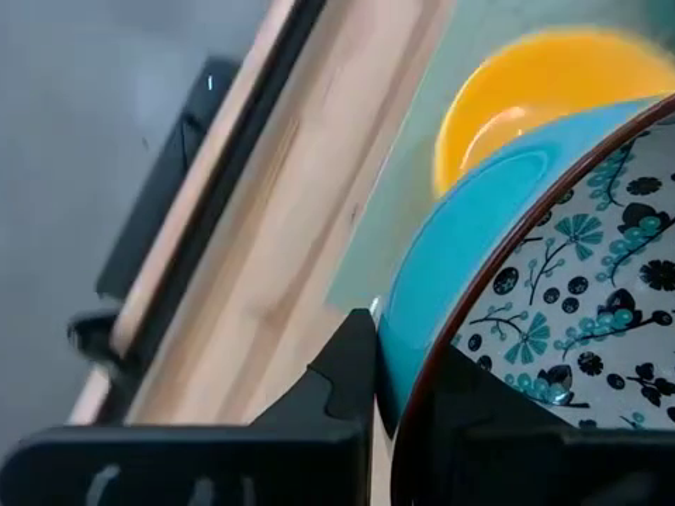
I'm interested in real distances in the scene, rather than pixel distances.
Point 68,37 and point 225,134 sit about 1.369 m from each other.
The scene depth at point 225,134 is 0.423 m.
The camera is separated from point 584,294 by 0.143 m.
